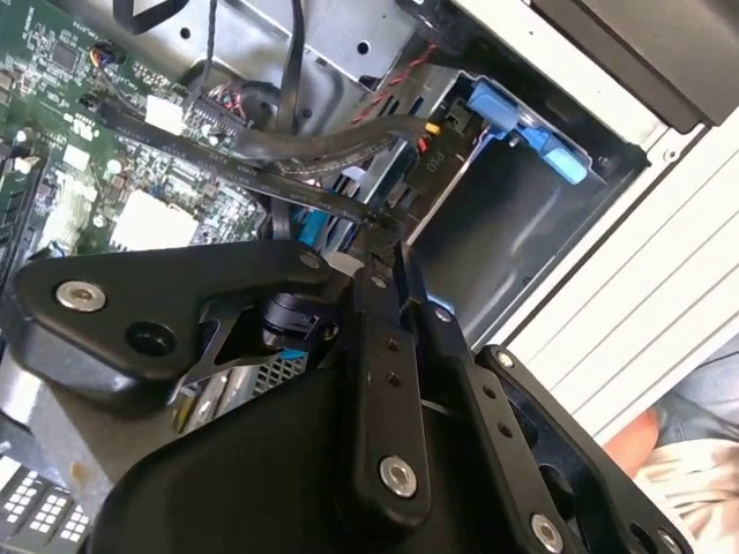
Give the range difference of pixel column 460, row 277 relative to pixel column 238, row 270. (Unit: centimeters) No need to be exact. Spell it out. -> thirteen centimetres
Quick check: how far is pixel column 460, row 277 from pixel column 135, row 185 (centimeters)? No need to be exact. Spell it out. -> twenty-one centimetres
How far does pixel column 319, row 233 lie from the point of view of this shot (centimeters)? No need to be exact. Spell it out. -> twenty-two centimetres
How far is pixel column 656, row 285 from me, looking through this camera (centimeters)? No need to be exact. Spell it out. -> thirty-seven centimetres
How far away from the viewer does pixel column 236, row 357 sit (centimeters)? No need to be exact. Spell it out. -> ten centimetres
